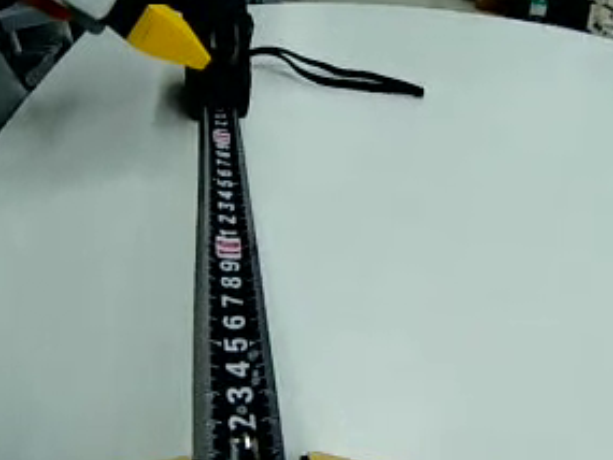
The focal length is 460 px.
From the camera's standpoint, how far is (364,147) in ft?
0.914

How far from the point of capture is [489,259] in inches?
8.10

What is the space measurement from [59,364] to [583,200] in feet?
0.973

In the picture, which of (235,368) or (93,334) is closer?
(235,368)

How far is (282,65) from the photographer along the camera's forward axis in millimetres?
384

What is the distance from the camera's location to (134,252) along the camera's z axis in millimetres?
197

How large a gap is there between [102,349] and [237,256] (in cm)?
6.5

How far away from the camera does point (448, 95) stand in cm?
35.3

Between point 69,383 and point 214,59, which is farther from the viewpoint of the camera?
point 214,59

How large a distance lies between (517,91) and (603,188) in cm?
15.3

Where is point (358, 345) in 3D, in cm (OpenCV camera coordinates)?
(2.0, 4.3, 16.6)

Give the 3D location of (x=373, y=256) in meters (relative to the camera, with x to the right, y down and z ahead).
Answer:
(0.030, 0.012, 0.203)

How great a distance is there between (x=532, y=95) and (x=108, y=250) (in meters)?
0.381

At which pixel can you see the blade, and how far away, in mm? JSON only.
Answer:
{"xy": [233, 295], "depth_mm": 164}

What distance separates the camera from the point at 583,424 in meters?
0.139

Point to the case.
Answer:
(216,56)

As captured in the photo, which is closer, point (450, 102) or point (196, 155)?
point (196, 155)

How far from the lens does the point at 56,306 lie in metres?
0.170

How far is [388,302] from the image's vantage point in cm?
18.3
